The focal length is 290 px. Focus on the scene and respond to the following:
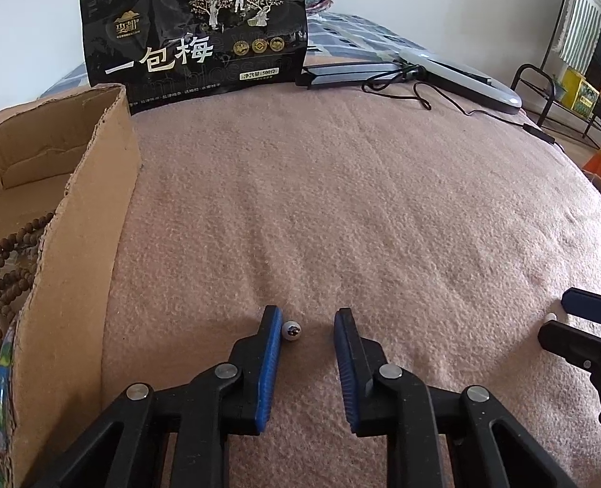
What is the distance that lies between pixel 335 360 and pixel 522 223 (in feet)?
0.610

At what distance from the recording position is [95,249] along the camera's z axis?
0.348 feet

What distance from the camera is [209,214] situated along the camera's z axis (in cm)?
16.0

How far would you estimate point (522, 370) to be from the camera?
0.357 feet

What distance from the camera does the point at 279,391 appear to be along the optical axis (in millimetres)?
104

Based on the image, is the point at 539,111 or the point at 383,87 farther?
the point at 539,111

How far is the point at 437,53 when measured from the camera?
1.329m

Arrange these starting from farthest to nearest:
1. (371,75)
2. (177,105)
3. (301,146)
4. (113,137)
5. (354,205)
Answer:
1. (371,75)
2. (177,105)
3. (301,146)
4. (354,205)
5. (113,137)

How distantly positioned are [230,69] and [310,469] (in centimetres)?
32.7

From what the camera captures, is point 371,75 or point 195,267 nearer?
point 195,267

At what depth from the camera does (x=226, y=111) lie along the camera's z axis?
24.4 centimetres

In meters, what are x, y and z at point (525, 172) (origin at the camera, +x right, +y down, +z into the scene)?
(0.240, -0.076, 0.236)

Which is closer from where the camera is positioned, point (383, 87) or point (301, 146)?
point (301, 146)

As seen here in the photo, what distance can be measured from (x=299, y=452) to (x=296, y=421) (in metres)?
0.013

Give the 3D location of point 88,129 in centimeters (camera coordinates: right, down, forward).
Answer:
(-15.0, -8.0, 15.4)

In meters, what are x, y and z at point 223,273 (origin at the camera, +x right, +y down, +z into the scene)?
(-0.037, 0.014, 0.136)

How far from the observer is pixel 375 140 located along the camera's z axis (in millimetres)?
229

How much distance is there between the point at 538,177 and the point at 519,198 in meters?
0.083

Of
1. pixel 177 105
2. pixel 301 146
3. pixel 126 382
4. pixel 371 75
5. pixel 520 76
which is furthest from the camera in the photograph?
pixel 520 76

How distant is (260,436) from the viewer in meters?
0.091

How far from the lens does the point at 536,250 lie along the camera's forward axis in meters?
0.164

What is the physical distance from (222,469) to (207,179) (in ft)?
0.543

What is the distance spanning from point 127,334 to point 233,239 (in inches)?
2.85
